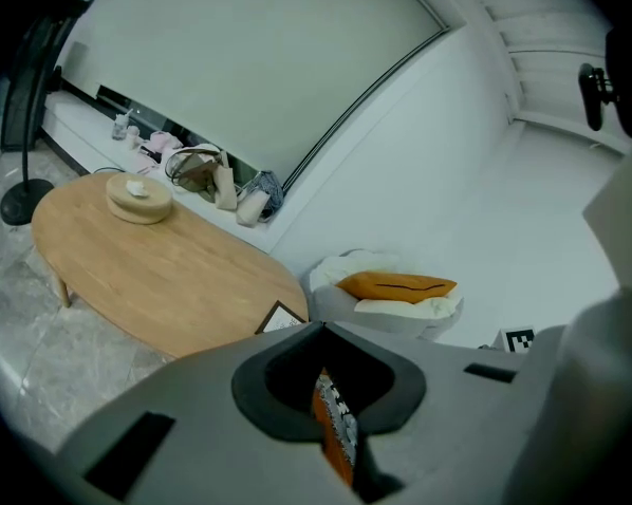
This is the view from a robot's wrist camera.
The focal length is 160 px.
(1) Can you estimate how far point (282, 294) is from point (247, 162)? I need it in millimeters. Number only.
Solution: 848
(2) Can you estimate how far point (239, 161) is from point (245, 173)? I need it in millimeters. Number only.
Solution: 108
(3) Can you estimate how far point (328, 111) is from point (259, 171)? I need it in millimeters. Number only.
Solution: 571
